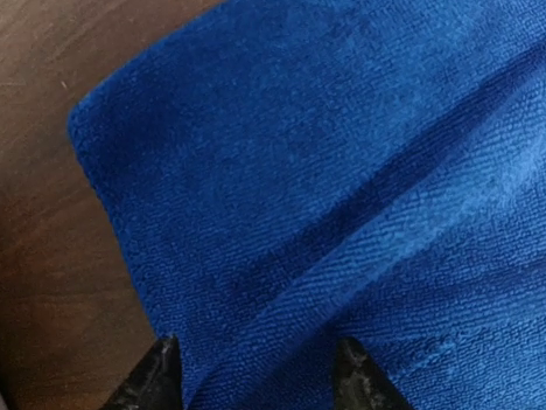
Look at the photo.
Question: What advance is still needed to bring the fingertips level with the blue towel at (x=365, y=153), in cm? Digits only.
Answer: 2.2

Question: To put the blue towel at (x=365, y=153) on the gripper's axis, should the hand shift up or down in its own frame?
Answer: up

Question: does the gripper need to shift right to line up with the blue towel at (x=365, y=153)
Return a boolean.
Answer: True

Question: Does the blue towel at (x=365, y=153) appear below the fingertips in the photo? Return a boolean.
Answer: False

